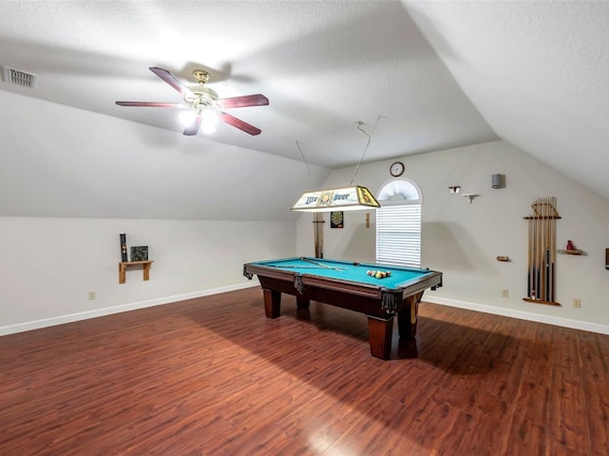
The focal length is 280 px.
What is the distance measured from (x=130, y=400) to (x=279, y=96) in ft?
10.3

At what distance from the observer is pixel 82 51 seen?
2179 mm

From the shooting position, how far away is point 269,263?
189 inches

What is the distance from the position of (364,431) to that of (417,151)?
4.50m

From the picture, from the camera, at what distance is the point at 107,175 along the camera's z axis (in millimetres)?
4082

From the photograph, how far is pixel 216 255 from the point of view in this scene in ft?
20.1

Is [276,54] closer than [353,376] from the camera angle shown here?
Yes

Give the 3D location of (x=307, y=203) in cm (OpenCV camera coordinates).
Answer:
(3, -34, 400)

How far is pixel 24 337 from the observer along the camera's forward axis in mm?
3659

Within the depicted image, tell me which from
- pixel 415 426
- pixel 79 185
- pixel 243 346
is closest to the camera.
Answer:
pixel 415 426

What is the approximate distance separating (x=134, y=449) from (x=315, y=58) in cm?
308

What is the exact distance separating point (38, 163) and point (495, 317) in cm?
673

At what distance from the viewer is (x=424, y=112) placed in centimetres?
335

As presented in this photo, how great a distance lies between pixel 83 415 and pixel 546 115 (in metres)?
4.17

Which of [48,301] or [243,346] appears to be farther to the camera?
[48,301]

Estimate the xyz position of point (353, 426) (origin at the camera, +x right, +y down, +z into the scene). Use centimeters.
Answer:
(35, 143, 204)

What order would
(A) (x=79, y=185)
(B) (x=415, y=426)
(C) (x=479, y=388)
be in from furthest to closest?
(A) (x=79, y=185), (C) (x=479, y=388), (B) (x=415, y=426)

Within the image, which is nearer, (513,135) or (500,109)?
(500,109)

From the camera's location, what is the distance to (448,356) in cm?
310

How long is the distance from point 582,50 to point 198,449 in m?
2.87

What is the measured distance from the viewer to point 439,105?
3144 millimetres

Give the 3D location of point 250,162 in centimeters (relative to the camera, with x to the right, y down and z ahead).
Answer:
(-99, -121, 517)

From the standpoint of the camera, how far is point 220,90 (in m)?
2.86
